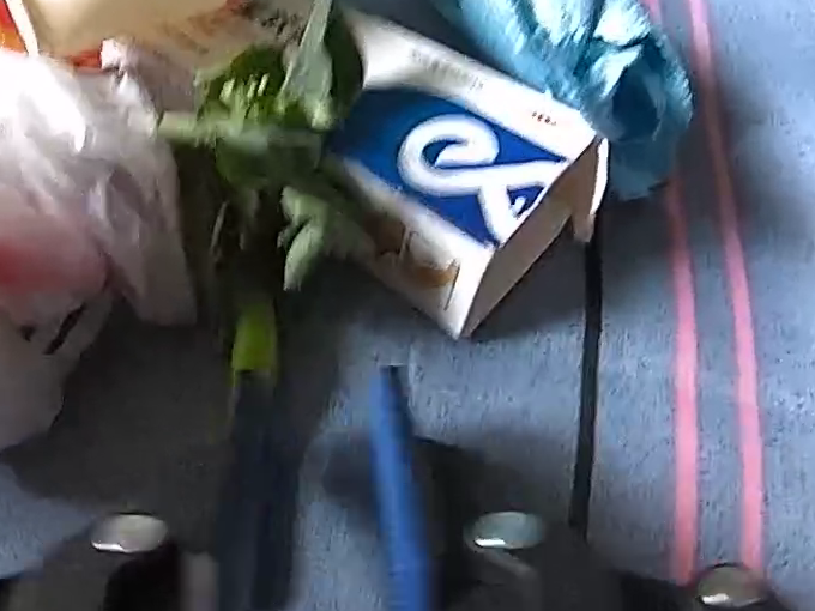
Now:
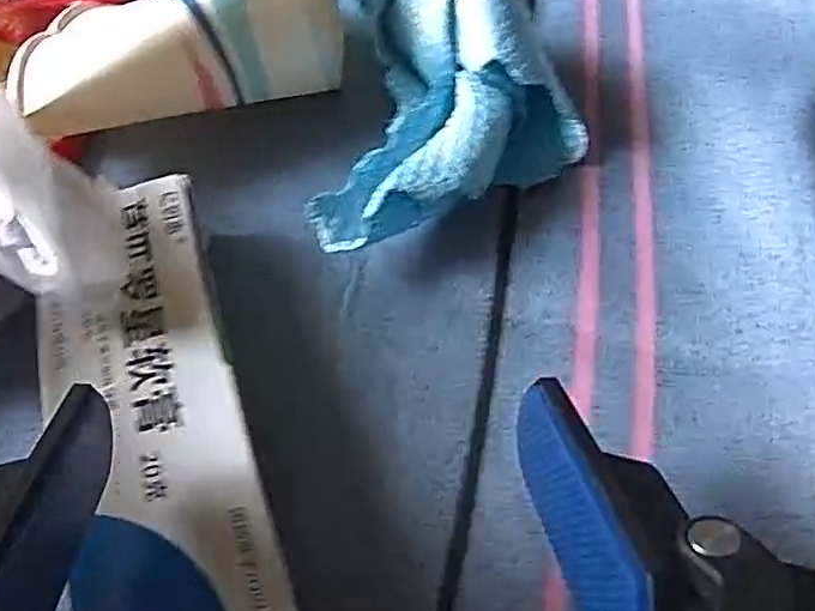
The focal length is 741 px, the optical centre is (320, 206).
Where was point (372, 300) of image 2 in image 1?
[447, 360]
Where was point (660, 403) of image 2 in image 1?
[768, 463]
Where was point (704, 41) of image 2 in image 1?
[776, 53]
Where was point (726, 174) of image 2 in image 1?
out of view
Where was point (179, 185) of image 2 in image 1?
moved
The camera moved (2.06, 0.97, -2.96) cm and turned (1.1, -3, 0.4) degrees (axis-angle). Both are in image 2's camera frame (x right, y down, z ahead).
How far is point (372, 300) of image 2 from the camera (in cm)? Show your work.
Match in image 1: (447, 360)
Lens distortion: small
Corrected for the turn = (447, 360) rotated by (-1.1, 3, -0.4) degrees = (489, 376)
Shift in x = 489 - 372 = 117 px
Pixels from centre = 489 - 320 = 169 px
Depth = (focal length · move right - pixels from centre · move ahead) / shift = (741 · 2.06 - 169 · (-2.96)) / 117 = (1526.46 - (-500.24)) / 117 = 2026.7 / 117 = 17.3 cm
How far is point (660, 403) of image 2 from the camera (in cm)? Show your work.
Match in image 1: (768, 463)
Lens distortion: too large to triangulate
Estimated depth ≈ 14.1 cm
